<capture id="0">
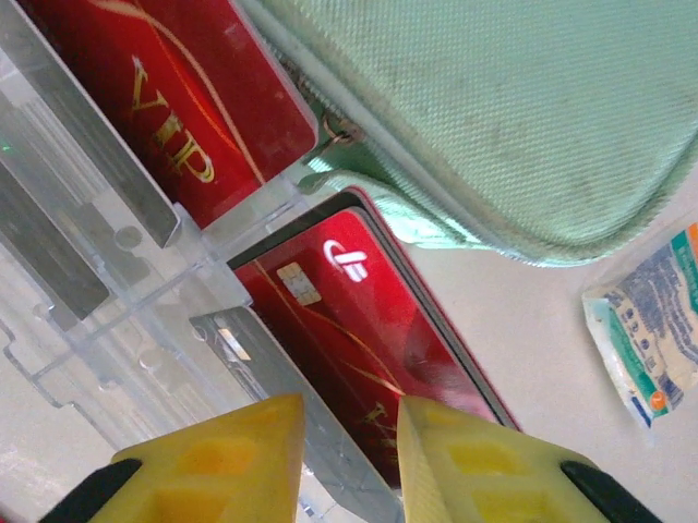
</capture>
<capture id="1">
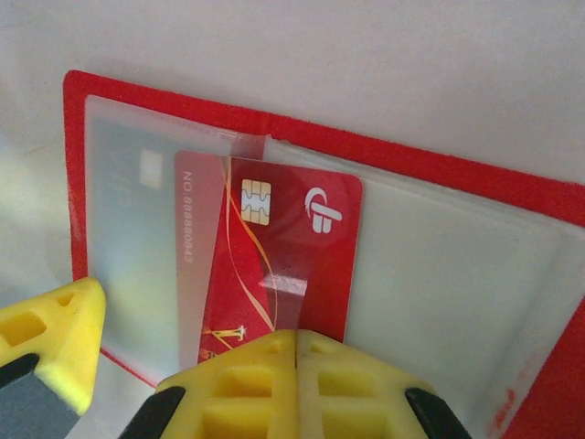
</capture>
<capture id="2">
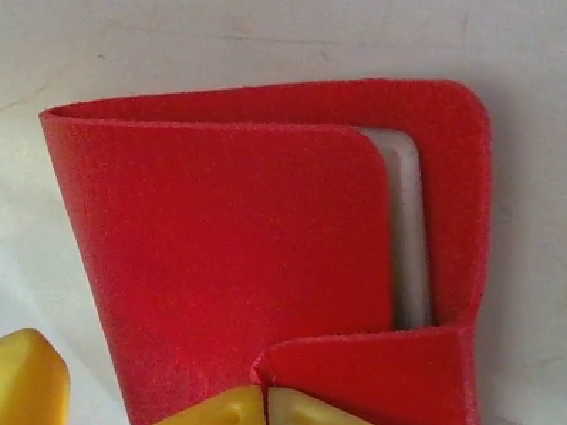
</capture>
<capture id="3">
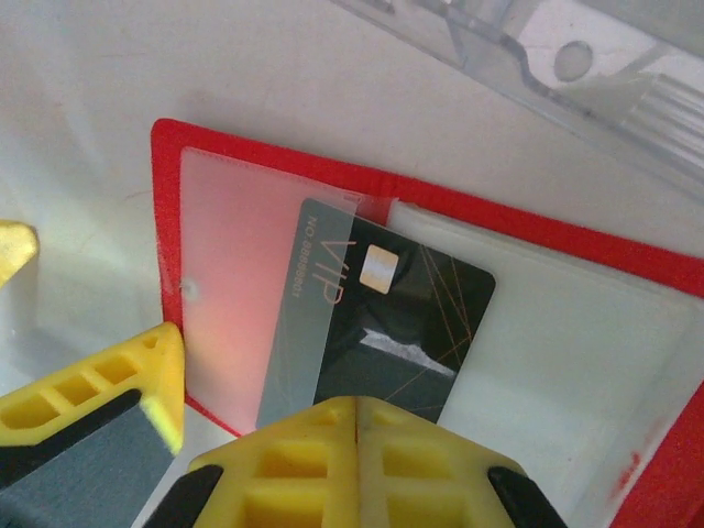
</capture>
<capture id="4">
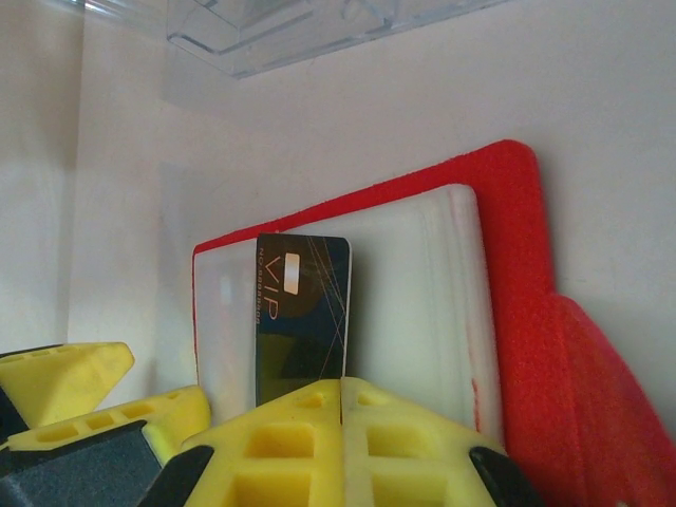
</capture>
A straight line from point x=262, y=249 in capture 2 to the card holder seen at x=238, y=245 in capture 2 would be 0.5 cm long.
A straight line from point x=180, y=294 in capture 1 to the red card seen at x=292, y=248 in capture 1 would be 4.7 cm long.
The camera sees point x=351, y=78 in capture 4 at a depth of 12.1 cm.
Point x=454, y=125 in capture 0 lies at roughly 11.1 cm from the camera.
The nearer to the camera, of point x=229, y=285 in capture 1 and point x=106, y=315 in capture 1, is point x=229, y=285 in capture 1.
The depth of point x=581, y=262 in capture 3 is 9.7 cm.
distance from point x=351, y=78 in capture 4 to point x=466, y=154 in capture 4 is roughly 5.1 cm
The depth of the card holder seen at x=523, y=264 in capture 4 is 7.6 cm.
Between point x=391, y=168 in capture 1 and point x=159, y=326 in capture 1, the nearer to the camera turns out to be point x=391, y=168 in capture 1.
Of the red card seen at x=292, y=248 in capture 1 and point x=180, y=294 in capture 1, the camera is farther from point x=180, y=294 in capture 1.
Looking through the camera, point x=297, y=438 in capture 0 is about 8.3 cm away.
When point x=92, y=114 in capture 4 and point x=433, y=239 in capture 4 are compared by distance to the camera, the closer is point x=433, y=239 in capture 4.
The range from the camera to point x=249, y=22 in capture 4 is 17.4 cm.
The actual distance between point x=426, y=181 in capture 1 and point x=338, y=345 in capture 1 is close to 4.2 cm.
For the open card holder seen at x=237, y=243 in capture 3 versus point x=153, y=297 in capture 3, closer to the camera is the open card holder seen at x=237, y=243 in capture 3.
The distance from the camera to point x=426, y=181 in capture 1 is 8.1 cm.
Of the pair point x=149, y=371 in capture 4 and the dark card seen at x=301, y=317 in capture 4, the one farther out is point x=149, y=371 in capture 4.
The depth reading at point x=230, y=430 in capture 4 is 6.9 cm.
